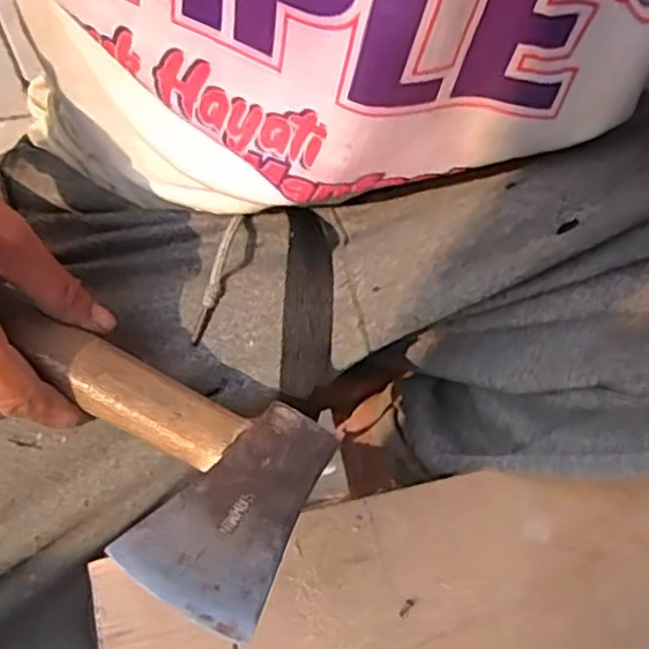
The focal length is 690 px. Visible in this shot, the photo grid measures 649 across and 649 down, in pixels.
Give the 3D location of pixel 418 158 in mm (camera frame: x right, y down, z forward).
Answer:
(38, -66, 304)

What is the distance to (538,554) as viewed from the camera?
0.382 meters

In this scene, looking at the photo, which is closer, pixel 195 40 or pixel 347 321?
pixel 195 40

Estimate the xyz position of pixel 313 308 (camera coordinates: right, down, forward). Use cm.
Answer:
(-0.7, -0.5, 35.0)

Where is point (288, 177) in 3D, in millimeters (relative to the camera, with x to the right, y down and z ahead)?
(-17, -62, 315)

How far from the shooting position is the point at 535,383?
362 millimetres

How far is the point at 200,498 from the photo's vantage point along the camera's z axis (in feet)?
0.927

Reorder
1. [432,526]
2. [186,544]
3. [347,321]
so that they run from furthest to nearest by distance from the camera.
1. [432,526]
2. [347,321]
3. [186,544]

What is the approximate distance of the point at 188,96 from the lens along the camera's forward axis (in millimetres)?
307

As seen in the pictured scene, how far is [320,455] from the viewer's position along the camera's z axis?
31.2 cm

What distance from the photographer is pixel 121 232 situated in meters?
0.419

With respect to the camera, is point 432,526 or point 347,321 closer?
point 347,321

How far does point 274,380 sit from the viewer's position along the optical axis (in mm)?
359

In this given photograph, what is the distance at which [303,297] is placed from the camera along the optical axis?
1.144 ft

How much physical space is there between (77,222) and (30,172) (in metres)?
0.051

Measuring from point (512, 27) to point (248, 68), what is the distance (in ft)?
0.323

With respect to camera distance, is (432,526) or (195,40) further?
(432,526)

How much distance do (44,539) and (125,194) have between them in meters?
0.217

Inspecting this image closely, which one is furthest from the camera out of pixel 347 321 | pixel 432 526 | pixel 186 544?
pixel 432 526

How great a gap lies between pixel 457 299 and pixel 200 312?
13.4 cm

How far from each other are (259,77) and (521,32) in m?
0.098

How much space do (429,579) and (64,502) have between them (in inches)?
8.38

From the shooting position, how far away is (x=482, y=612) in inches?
14.10
